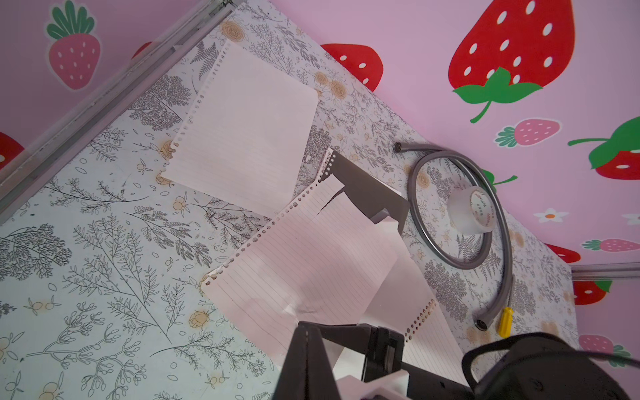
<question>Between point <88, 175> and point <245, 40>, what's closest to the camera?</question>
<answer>point <88, 175></answer>
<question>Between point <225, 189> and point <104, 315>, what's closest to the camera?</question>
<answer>point <104, 315></answer>
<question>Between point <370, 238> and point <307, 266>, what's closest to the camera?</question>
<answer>point <307, 266></answer>
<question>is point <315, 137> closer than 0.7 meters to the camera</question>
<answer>yes</answer>
